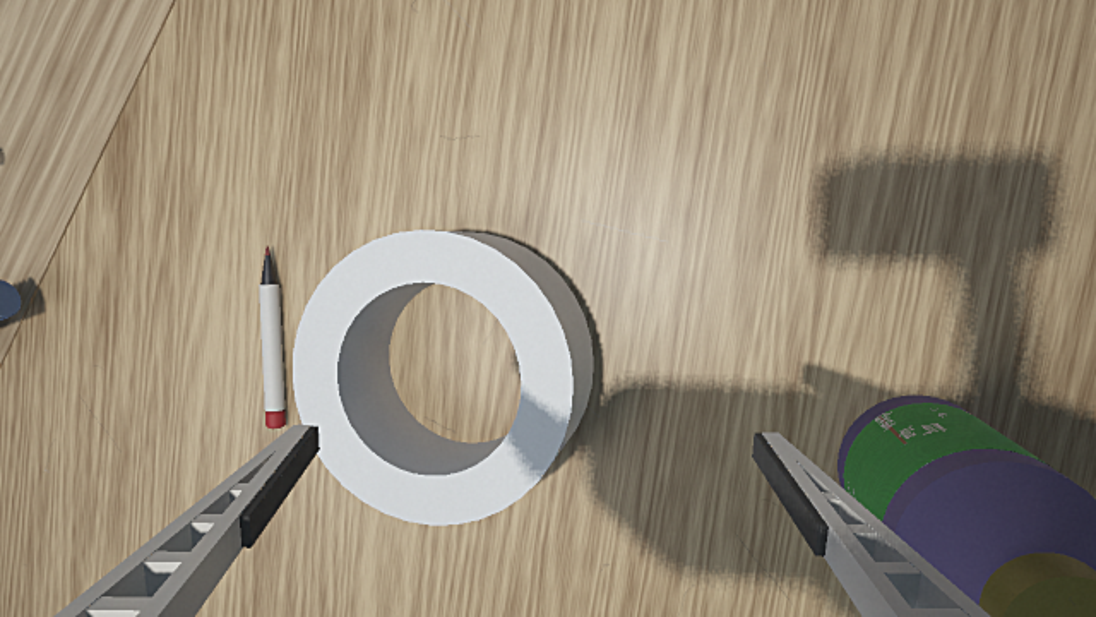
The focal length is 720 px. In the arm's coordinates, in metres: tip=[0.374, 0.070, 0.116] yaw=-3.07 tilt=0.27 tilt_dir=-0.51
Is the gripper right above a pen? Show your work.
Pen: at (271, 345)
Spot straight below the gripper: (617, 349)
Offset right in the picture ≈ -0.162 m
Offset up in the picture ≈ -0.005 m
Picture right, in the arm's axes = (cos(yaw), sin(yaw)) = (cos(-3.07), sin(-3.07)) = (-0.997, -0.072)
Picture up, in the arm's axes = (-sin(yaw), cos(yaw)) = (0.072, -0.997)
Move = offset right × picture right + offset up × picture up = -0.162 × (-0.997, -0.072) + (-0.005) × (0.072, -0.997) = (0.161, 0.017) m
Target = tip + move = (0.374, 0.070) + (0.161, 0.017) = (0.535, 0.087) m
Distance to move = √(0.161² + 0.017²) = 0.162 m
Lined up (within 0.02 m)? 0.162 ≥ 0.02, so no
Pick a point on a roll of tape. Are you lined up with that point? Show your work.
Roll of tape: at (370, 400)
Spot straight below the gripper: (617, 349)
Offset right in the picture ≈ -0.103 m
Offset up in the picture ≈ -0.024 m
Picture right, in the arm's axes = (cos(yaw), sin(yaw)) = (cos(-3.07), sin(-3.07)) = (-0.997, -0.072)
Picture up, in the arm's axes = (-sin(yaw), cos(yaw)) = (0.072, -0.997)
Move = offset right × picture right + offset up × picture up = -0.103 × (-0.997, -0.072) + (-0.024) × (0.072, -0.997) = (0.101, 0.031) m
Target = tip + move = (0.374, 0.070) + (0.101, 0.031) = (0.475, 0.101) m
Distance to move = √(0.101² + 0.031²) = 0.106 m
Lined up (within 0.02 m)? 0.106 ≥ 0.02, so no
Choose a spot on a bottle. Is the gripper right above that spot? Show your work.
Bottle: at (975, 506)
Spot straight below the gripper: (617, 349)
Offset right in the picture ≈ 0.109 m
Offset up in the picture ≈ -0.023 m
Picture right, in the arm's axes = (cos(yaw), sin(yaw)) = (cos(-3.07), sin(-3.07)) = (-0.997, -0.072)
Picture up, in the arm's axes = (-sin(yaw), cos(yaw)) = (0.072, -0.997)
Move = offset right × picture right + offset up × picture up = 0.109 × (-0.997, -0.072) + (-0.023) × (0.072, -0.997) = (-0.110, 0.015) m
Target = tip + move = (0.374, 0.070) + (-0.110, 0.015) = (0.264, 0.085) m
Distance to move = √((-0.110)² + 0.015²) = 0.111 m
Lined up (within 0.02 m)? 0.111 ≥ 0.02, so no
